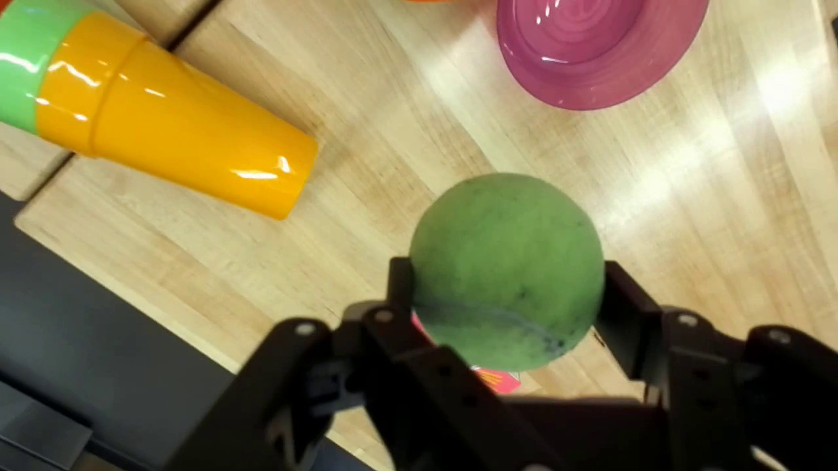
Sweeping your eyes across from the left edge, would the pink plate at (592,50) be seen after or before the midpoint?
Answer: After.
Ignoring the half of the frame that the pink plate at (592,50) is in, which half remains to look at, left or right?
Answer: Left.
